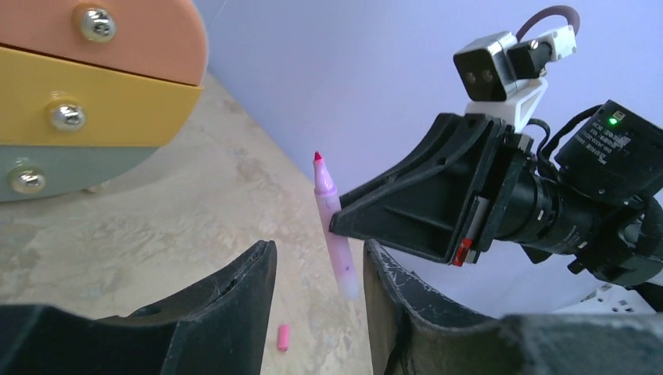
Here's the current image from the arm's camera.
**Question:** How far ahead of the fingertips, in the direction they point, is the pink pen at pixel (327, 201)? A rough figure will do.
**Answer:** 52 mm

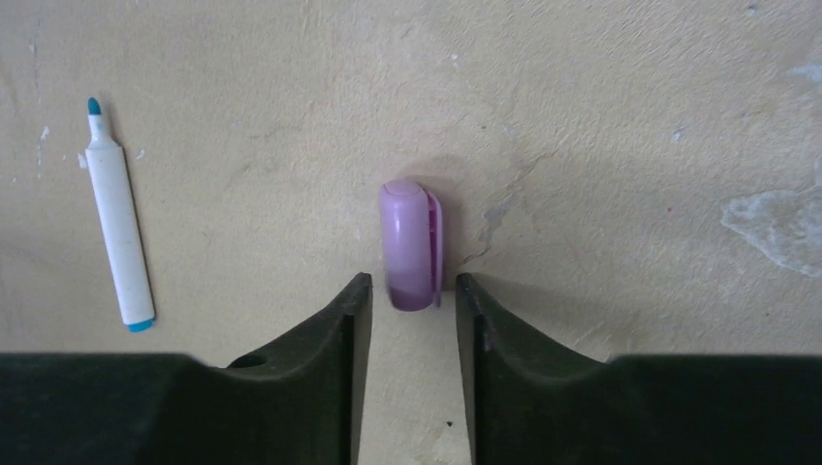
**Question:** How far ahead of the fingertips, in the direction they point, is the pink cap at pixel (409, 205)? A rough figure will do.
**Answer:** 7 mm

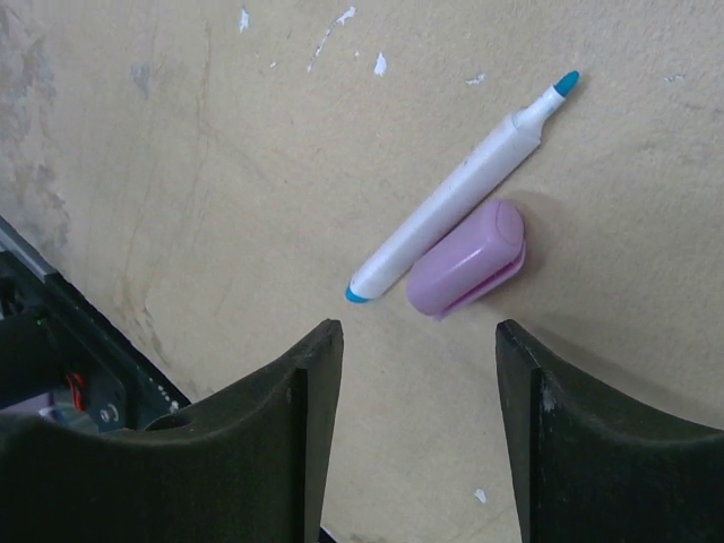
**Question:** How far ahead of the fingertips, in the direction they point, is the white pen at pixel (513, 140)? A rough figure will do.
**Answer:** 38 mm

